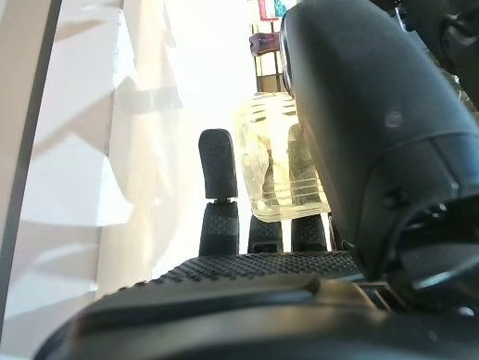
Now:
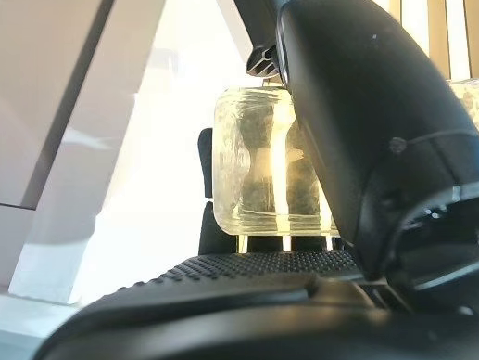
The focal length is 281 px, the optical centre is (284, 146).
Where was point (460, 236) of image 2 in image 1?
on the gripper
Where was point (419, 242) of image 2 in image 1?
on the gripper
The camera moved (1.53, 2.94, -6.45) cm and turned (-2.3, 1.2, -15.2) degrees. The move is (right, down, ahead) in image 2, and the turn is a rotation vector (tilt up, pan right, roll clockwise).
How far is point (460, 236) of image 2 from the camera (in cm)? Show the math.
Same point in image 1: it moves with the camera, so can't triangulate
Estimated depth ≈ 5.0 cm
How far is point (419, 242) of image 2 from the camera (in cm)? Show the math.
Same point in image 1: it moves with the camera, so can't triangulate
Estimated depth ≈ 5.0 cm
